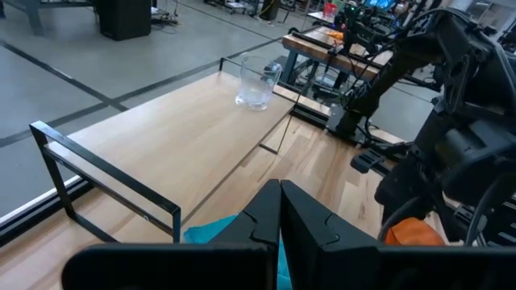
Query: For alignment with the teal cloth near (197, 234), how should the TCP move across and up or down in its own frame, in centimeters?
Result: 10.7 cm to the left; 21.1 cm down
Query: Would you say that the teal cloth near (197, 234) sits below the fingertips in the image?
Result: yes
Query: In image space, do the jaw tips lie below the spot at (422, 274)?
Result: no
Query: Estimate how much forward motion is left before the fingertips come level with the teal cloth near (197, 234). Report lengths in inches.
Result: 9.4 in
